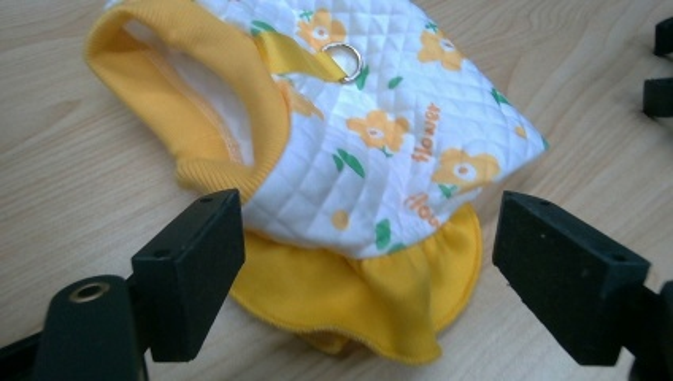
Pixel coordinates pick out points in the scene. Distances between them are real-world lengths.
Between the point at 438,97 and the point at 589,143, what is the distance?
0.337 feet

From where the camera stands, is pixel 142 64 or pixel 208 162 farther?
pixel 142 64

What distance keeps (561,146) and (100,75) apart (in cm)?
23.2

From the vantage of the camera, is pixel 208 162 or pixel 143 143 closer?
pixel 208 162

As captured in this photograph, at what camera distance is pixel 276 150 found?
117 millimetres

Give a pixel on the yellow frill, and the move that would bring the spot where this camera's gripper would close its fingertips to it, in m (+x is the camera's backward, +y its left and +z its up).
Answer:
(373, 299), offset (-0.008, -0.003, -0.031)

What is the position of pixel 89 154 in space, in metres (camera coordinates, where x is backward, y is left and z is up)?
(-0.157, 0.113, 0.017)

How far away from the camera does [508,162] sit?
14.7 centimetres

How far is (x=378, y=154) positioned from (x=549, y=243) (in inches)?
3.28

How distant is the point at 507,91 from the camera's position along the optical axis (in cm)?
20.7

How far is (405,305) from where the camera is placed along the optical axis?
4.42 inches

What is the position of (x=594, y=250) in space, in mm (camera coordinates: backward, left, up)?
(-66, -50, -11)

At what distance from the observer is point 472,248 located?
0.482ft

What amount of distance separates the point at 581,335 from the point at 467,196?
0.080 m

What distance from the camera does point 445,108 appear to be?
0.525 feet

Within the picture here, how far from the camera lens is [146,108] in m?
0.146

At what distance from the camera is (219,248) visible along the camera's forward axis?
8.0 centimetres

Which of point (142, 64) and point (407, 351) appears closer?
point (407, 351)
